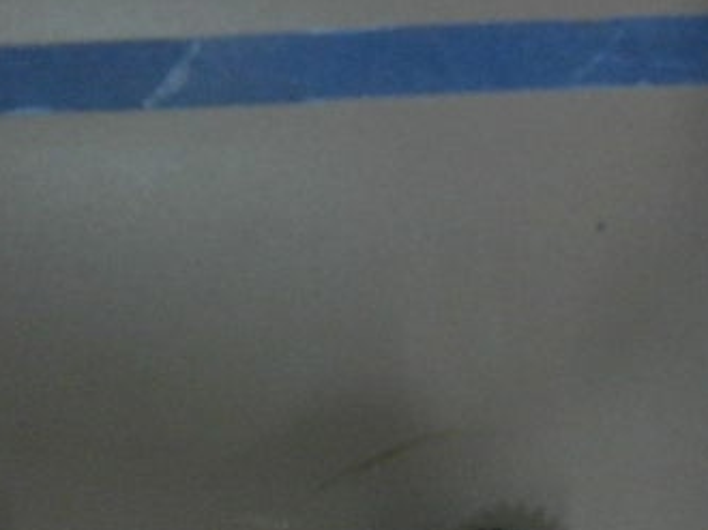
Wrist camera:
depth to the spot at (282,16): 14.7 cm
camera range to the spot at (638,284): 15.4 cm
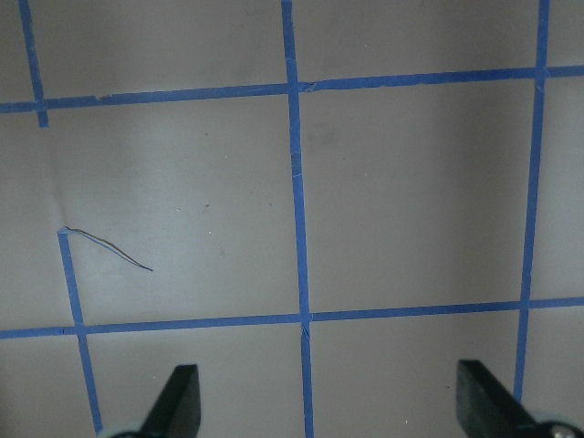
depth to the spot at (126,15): 39.4 cm
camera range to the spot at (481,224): 44.1 cm
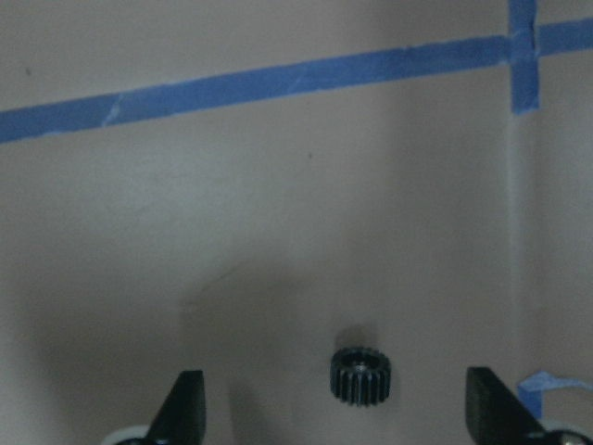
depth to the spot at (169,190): 15.0 cm
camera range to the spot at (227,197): 15.2 cm
